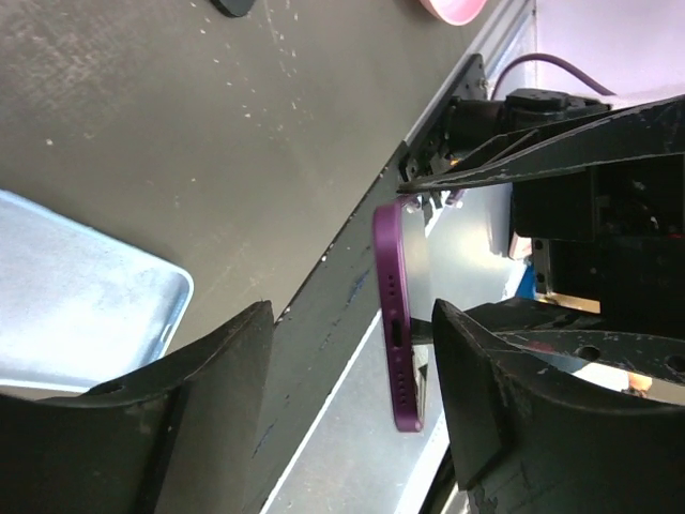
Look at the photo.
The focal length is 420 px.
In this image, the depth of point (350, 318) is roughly 40 cm.
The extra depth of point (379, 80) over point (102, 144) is 16 cm.
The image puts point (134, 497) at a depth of 6 cm.
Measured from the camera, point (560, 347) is 20 cm away.
